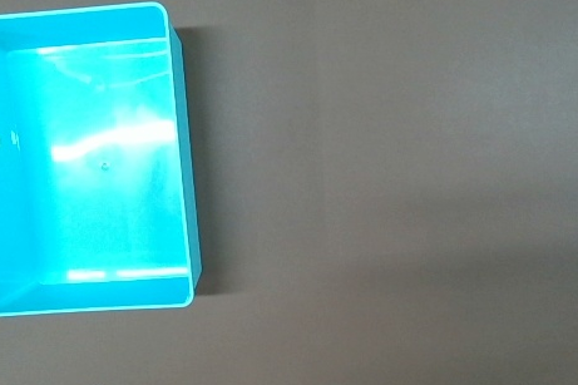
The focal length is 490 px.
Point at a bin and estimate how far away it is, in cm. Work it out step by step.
Location: (53, 15)
Edges: (57, 11), (85, 310)
Size in pixels = √((85 − 57)² + (310 − 11)²) = 300 px
Actual size ≈ 32.6 cm
Depth = focal length × actual size / size in pixels = 490 × 32.6 / 300 = 53.2 cm
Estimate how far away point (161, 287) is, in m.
0.60
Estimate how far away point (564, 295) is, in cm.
63.0
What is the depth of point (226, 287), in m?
0.64
